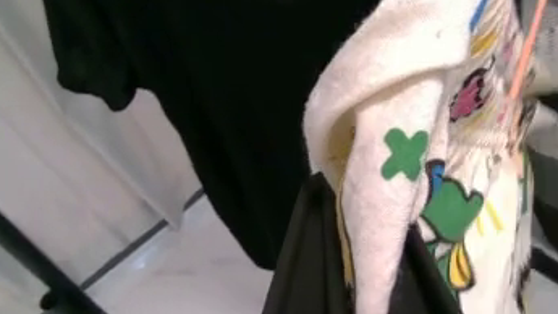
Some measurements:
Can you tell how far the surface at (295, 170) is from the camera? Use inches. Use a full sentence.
The photo places the surface at (295, 170) at a depth of 25.1 inches.

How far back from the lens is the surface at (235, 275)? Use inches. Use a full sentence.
The camera sees the surface at (235, 275) at a depth of 55.6 inches.

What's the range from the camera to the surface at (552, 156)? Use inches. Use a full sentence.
The distance from the camera to the surface at (552, 156) is 37.4 inches.

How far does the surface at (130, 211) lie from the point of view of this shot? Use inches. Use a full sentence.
The surface at (130, 211) is at a depth of 61.1 inches.

